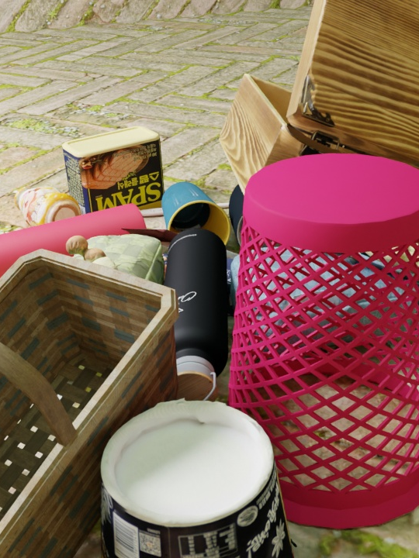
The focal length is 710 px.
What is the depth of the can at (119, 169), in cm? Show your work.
Edges: (65, 167), (162, 167)
True span across the view: about 13.7 cm
Apparent span = 162 - 65 = 97 px
Depth = focal length * true span / apparent span = 710 * 13.7 / 97 = 100.3 cm
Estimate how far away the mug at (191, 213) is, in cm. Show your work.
Edges: (161, 204), (229, 221)
True span across the view: about 9.1 cm
Apparent span = sqrt((229 - 161)^2 + (221 - 204)^2) = 70 px
Depth = focal length * true span / apparent span = 710 * 9.1 / 70 = 92.3 cm
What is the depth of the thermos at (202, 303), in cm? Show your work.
Edges: (192, 227), (209, 398)
True span across the view: about 15.5 cm
Apparent span = sqrt((209 - 192)^2 + (398 - 227)^2) = 172 px
Depth = focal length * true span / apparent span = 710 * 15.5 / 172 = 64.0 cm
